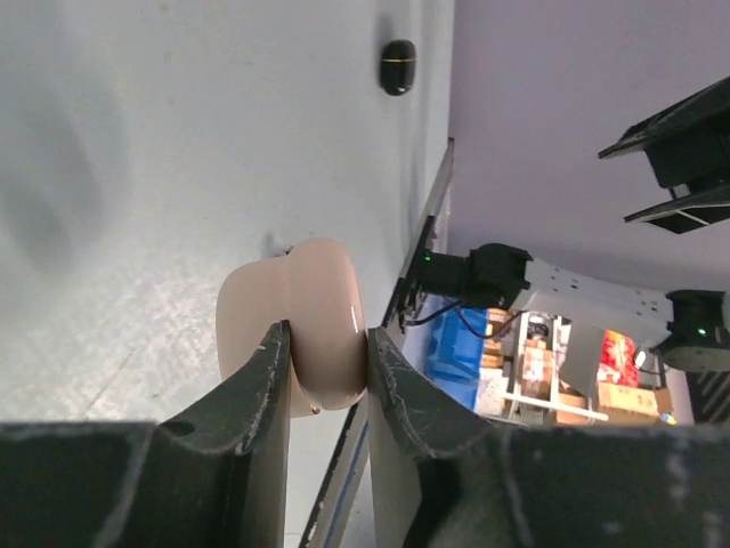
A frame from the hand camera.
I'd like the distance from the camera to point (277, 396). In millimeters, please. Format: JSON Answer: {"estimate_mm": 95}
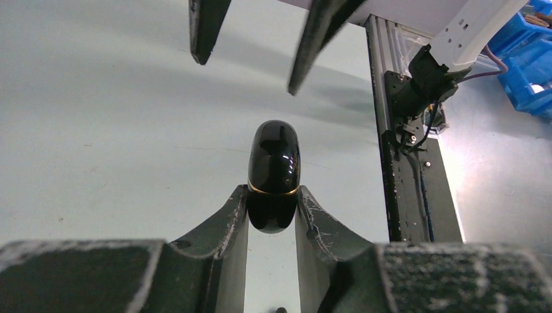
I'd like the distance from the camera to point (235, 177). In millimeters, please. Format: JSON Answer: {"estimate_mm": 424}
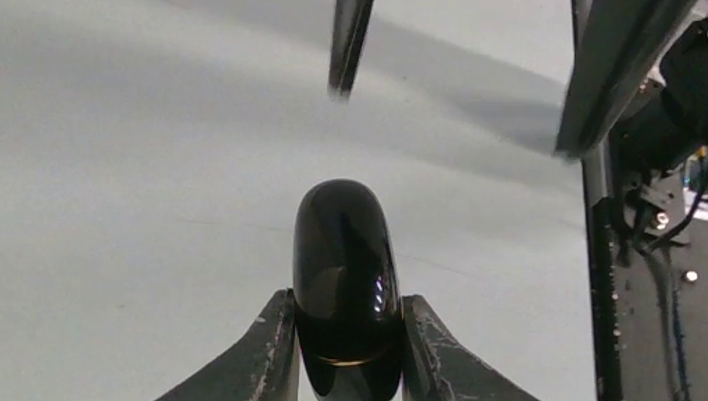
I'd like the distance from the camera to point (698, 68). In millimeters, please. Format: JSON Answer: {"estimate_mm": 469}
